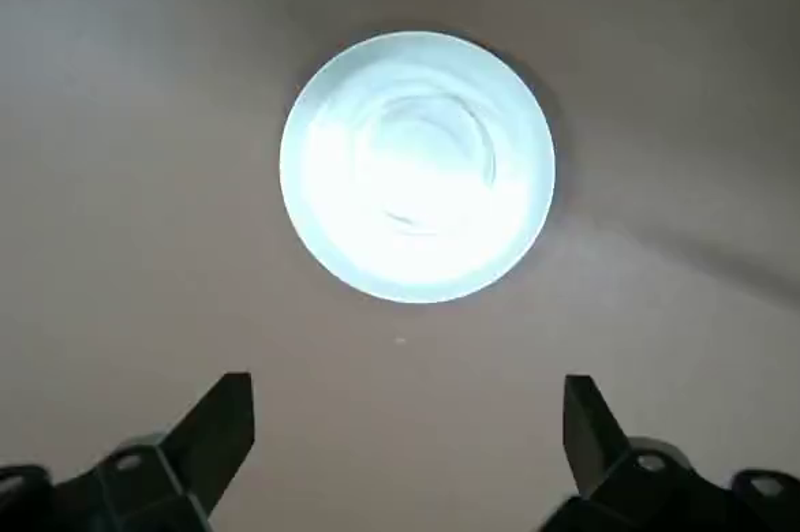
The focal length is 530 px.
### Am I, at my fingertips, closer than 58 cm to the white plate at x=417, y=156? Answer yes or no.
yes

